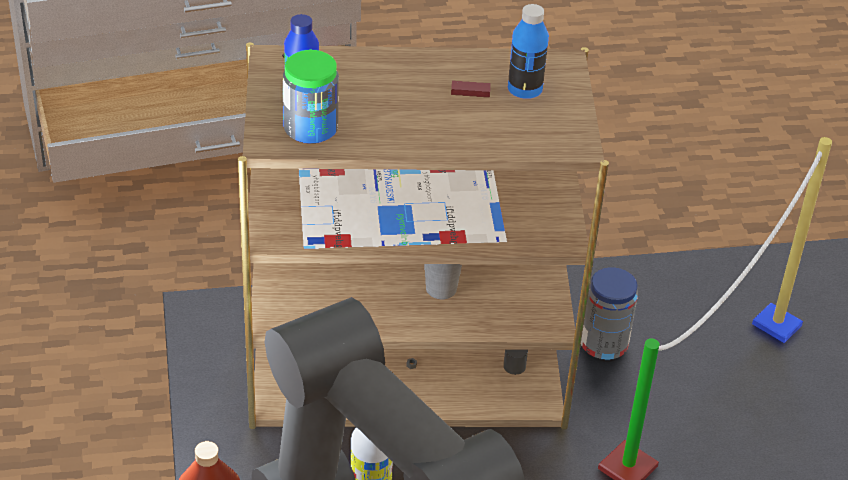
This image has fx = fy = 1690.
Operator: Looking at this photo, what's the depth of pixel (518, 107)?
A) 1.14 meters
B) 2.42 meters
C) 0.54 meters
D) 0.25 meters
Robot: B
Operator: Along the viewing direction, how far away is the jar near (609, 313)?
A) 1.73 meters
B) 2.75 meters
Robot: B
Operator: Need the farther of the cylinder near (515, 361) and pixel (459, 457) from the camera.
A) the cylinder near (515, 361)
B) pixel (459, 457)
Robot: A
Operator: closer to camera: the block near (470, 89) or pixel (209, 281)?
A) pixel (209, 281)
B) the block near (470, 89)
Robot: B
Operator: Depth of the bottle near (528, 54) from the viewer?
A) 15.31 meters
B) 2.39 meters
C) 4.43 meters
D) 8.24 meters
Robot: B
